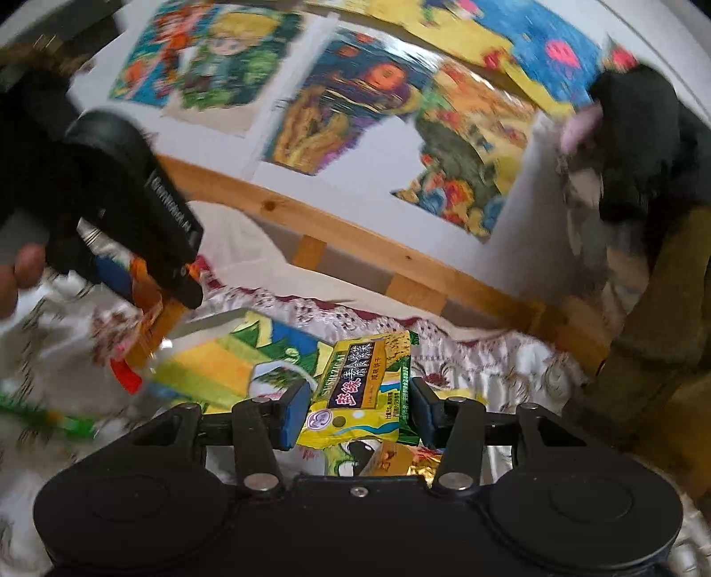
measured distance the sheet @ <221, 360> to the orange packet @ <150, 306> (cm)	21.1
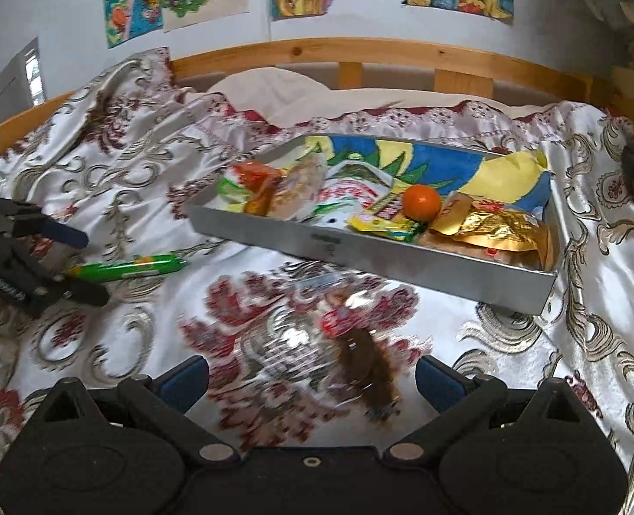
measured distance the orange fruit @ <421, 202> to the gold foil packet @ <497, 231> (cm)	6.6
